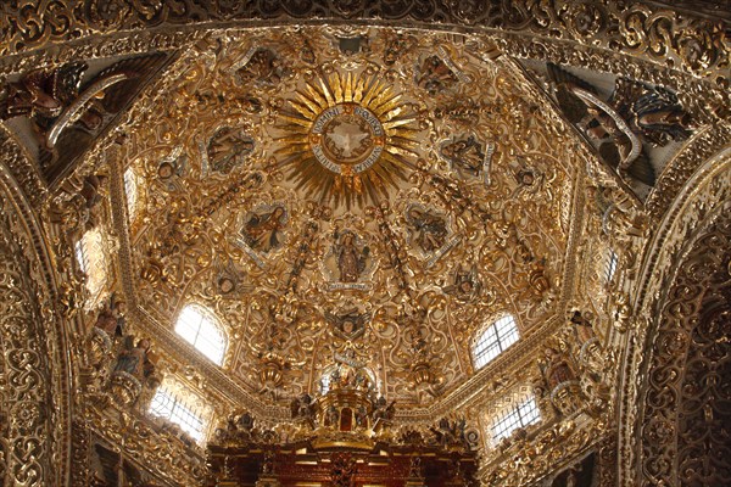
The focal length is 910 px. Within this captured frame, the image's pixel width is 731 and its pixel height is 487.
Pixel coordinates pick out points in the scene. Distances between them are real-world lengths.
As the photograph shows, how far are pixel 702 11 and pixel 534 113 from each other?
287 inches

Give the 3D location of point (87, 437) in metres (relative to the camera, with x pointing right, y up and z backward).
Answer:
(-4.90, -3.42, -15.93)

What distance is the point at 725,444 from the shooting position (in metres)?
15.7

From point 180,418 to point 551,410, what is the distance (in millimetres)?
7599

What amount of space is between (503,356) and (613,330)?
3550mm

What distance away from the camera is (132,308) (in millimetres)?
19281

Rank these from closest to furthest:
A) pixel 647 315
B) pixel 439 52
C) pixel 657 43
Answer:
pixel 657 43 → pixel 647 315 → pixel 439 52

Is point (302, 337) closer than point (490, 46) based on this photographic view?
No

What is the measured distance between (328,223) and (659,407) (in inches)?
403

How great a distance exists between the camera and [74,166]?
613 inches

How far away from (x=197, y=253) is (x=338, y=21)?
9.14m

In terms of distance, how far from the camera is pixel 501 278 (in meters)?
21.4

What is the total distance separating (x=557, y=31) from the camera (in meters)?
13.4

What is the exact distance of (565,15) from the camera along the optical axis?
13.3m

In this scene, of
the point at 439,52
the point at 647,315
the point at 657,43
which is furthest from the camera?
the point at 439,52

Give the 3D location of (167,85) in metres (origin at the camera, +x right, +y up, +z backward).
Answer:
(-3.81, 3.04, -17.45)

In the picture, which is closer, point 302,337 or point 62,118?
point 62,118

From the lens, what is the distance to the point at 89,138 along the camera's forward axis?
15.7 metres

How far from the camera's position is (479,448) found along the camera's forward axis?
61.7 ft

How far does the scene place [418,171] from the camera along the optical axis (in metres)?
22.7

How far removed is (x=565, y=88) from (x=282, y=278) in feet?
31.5

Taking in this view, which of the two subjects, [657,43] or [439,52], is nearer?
[657,43]

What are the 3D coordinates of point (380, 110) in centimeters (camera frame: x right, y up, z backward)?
(37, 327, -2220)
